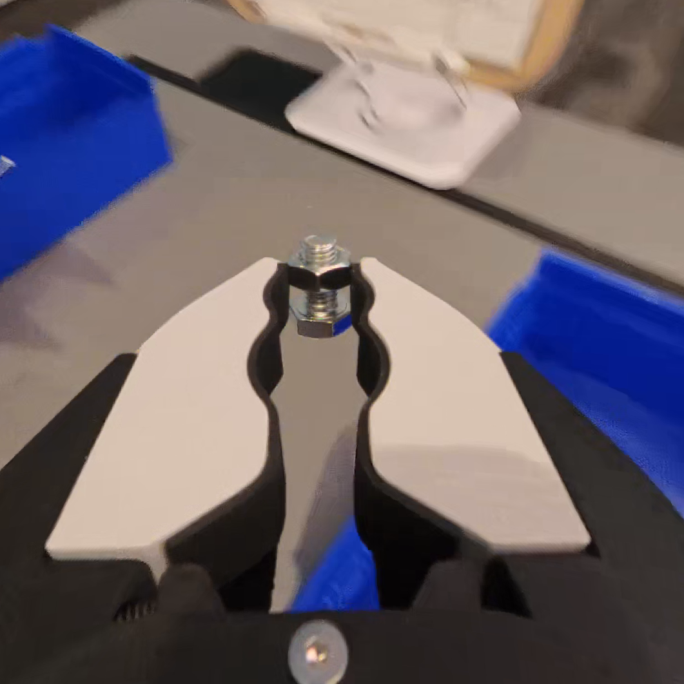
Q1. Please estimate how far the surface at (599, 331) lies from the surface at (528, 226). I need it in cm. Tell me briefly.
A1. I'd say 15.9 cm.

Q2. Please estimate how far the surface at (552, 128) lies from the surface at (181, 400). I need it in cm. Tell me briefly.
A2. I'd say 57.4 cm.

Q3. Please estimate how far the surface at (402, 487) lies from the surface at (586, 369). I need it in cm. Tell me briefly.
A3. I'd say 35.2 cm.

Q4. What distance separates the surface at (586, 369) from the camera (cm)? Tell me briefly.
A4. Roughly 38.3 cm.

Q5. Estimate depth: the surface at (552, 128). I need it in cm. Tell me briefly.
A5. Looks like 54.2 cm.

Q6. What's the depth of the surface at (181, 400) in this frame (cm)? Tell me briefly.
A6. I'd say 8.5 cm.

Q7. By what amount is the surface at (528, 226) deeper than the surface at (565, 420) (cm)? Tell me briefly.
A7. Close to 39.0 cm.

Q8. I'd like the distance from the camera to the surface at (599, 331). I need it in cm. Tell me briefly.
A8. 35.0 cm, roughly.

